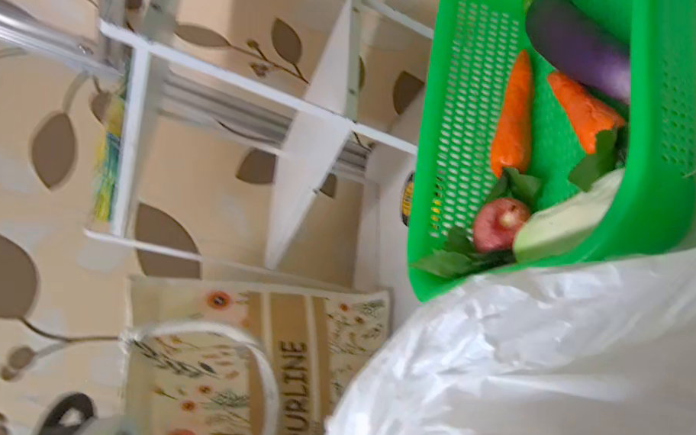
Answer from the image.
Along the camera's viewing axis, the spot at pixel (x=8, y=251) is 81.2 centimetres out.
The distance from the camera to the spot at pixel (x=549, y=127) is 44.8 centimetres.
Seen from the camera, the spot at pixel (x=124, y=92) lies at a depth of 61.5 centimetres.
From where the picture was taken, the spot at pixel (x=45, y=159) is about 87.1 centimetres away.
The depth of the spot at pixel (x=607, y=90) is 35.2 centimetres.
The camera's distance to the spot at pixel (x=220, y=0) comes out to 79.2 centimetres.
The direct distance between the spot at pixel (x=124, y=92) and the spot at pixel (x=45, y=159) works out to 32.4 centimetres.
